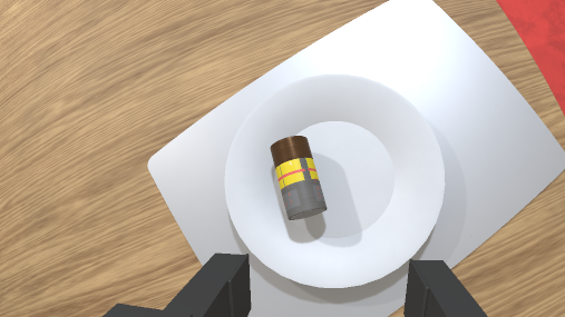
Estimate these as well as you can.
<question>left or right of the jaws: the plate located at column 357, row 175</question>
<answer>right</answer>
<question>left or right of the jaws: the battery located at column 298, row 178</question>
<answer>left</answer>
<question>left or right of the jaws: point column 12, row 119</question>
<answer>left</answer>
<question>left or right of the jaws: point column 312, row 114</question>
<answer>left</answer>
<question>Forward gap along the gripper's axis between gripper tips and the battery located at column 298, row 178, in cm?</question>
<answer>9.3 centimeters</answer>
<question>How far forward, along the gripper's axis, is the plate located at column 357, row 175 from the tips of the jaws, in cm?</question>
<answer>12.1 centimeters</answer>
